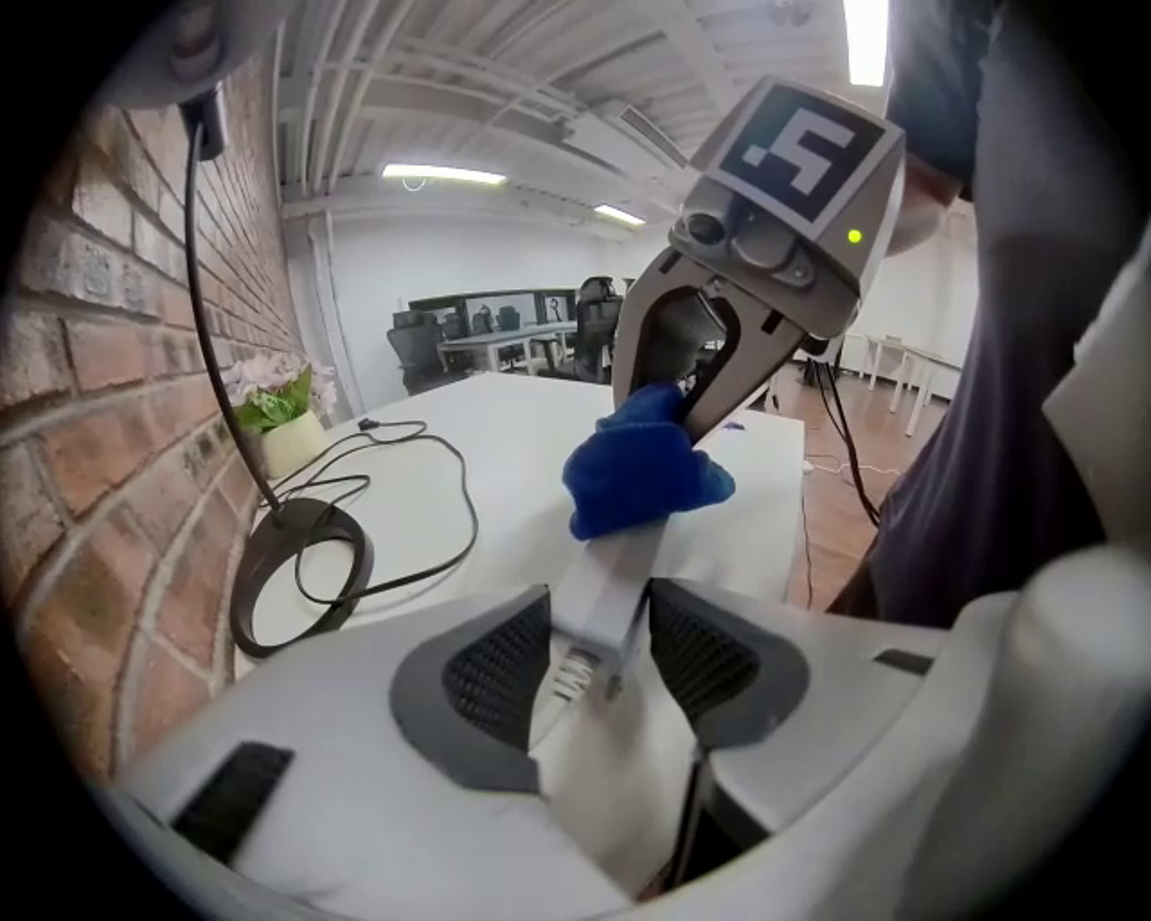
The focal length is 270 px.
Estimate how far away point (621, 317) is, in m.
0.16
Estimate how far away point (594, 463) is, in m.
0.12
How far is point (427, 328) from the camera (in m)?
2.49
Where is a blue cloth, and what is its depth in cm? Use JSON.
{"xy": [637, 472], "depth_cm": 11.4}
